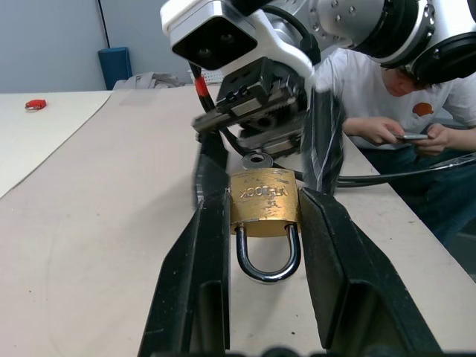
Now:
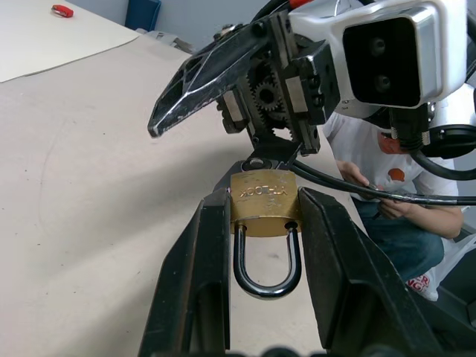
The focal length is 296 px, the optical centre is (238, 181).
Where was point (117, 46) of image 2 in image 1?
[92, 114]
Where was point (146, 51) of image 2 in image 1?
[121, 106]
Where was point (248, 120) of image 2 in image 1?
moved
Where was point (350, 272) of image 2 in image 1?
on the gripper
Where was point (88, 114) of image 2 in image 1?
[78, 200]
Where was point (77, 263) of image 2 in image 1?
out of view
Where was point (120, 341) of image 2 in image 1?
out of view
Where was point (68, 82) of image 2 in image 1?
[54, 174]
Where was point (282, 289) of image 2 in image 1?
on the gripper
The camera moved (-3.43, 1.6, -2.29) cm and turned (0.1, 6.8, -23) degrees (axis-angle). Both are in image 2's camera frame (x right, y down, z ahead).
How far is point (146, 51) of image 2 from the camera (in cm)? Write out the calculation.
In image 1: (121, 106)
Lens distortion: small
Without the rotation = (121, 106) rotated by (-0.1, -6.8, 23) degrees = (121, 54)
Shift in x = 121 - 146 = -25 px
Pixels from centre = 121 - 238 = -117 px
Depth = (focal length * move right - pixels from centre * move ahead) / shift = (296 * (-3.43) - (-117) * (-2.29)) / (-25) = (-1015.28 - 267.93) / (-25) = -1283.21 / (-25) = 51.3 cm
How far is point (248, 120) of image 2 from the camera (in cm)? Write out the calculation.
In image 1: it moved, so can't triangulate
Estimated depth: about 16.4 cm
